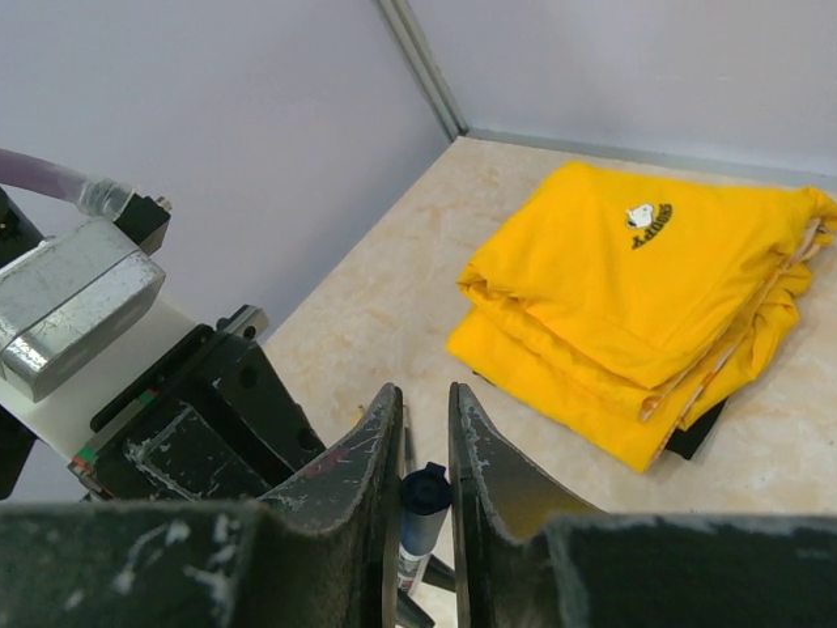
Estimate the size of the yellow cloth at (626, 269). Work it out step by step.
True span ≈ 27.7 cm
Opposite edges: (523, 207), (770, 356)
Span in the image = √((770 - 523)² + (356 - 207)²) = 288 px
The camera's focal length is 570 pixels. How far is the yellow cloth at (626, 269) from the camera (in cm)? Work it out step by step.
Depth = focal length · true span / span in the image = 570 · 27.7 / 288 = 54.8 cm
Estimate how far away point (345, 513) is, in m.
0.07
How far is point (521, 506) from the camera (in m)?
0.07
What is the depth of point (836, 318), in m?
0.46
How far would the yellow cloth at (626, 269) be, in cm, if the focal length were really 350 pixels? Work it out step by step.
Depth = focal length · true span / span in the image = 350 · 27.7 / 288 = 33.7 cm
